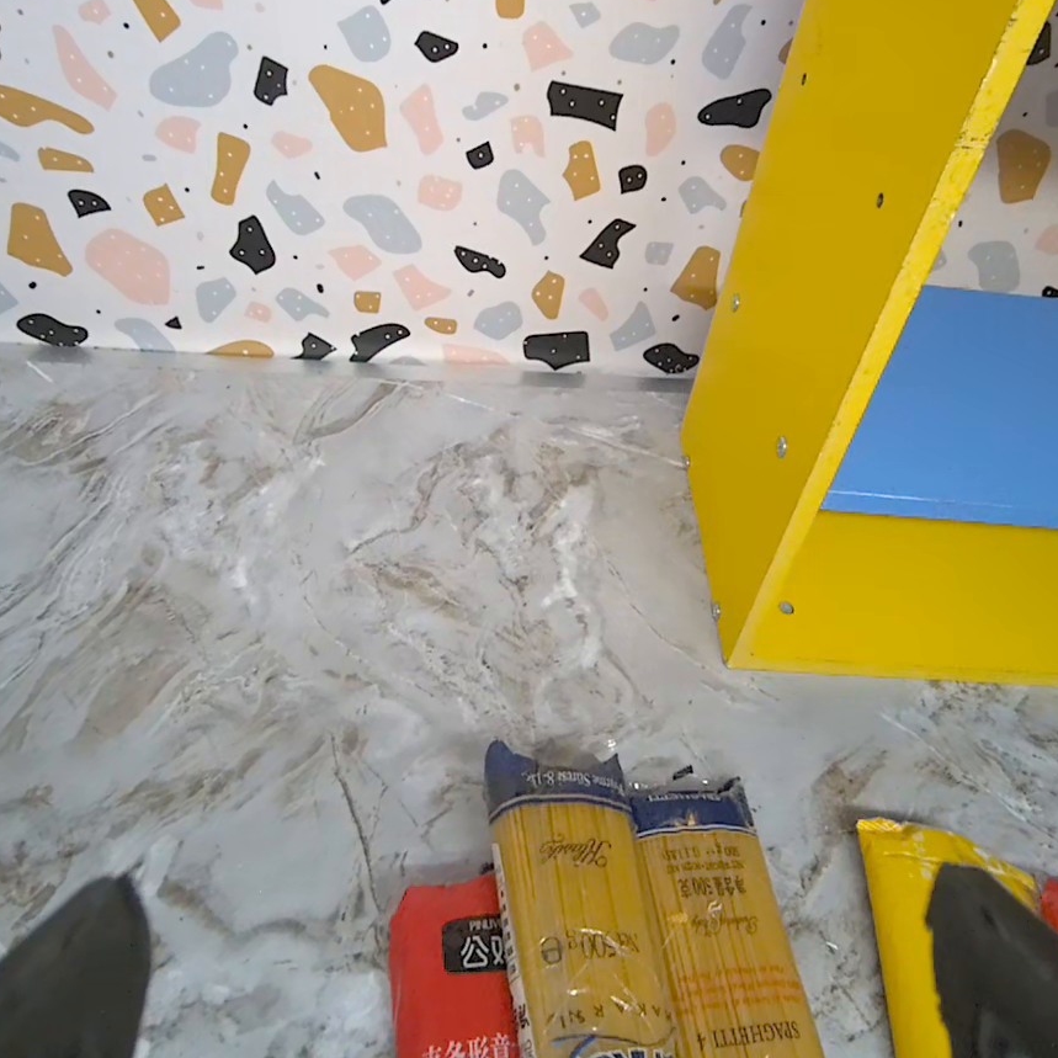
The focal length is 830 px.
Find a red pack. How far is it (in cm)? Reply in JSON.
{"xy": [448, 968], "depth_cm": 34.6}
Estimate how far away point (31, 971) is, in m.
0.08
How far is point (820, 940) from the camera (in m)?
0.40
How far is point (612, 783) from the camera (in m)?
0.40
